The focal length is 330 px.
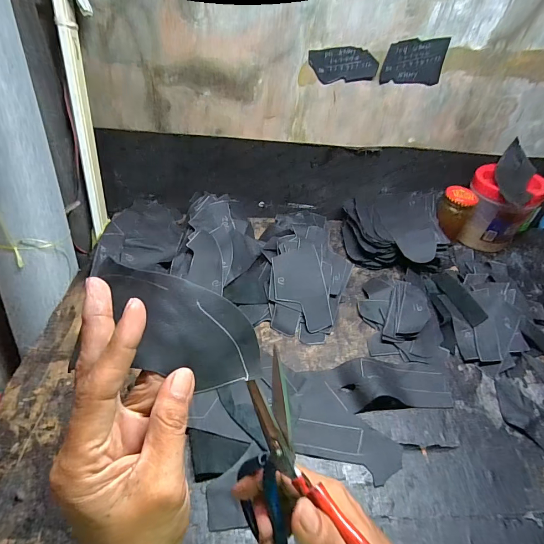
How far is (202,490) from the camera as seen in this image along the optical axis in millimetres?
351

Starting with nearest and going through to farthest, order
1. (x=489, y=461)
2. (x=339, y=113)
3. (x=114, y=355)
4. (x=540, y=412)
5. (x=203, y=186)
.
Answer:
(x=114, y=355), (x=489, y=461), (x=540, y=412), (x=339, y=113), (x=203, y=186)

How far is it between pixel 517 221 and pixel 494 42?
12.14 inches

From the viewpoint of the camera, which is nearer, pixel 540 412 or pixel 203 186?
pixel 540 412

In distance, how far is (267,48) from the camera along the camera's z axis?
571 millimetres

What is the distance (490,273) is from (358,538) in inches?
21.24

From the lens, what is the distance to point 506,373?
480mm

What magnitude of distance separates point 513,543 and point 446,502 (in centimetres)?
6.6

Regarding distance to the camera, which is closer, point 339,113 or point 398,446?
point 398,446

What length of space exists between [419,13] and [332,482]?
0.662 m

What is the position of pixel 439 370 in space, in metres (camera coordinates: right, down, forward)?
(0.241, 0.142, 0.479)

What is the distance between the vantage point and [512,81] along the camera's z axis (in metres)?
0.592

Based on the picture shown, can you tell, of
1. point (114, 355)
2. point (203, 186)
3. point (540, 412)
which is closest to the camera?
point (114, 355)

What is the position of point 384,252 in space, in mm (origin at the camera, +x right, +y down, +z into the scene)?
(205, -36, 609)

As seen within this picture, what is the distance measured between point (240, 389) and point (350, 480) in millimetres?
161

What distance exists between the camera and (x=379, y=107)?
24.94 inches

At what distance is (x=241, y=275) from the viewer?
0.556m

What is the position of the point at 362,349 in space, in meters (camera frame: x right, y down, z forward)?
(0.135, 0.116, 0.499)

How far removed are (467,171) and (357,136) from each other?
25.0 centimetres

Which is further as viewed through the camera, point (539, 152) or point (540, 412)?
point (539, 152)

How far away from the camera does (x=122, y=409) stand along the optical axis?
185mm

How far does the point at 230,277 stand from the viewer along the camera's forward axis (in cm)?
54.0

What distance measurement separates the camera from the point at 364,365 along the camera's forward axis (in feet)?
1.480
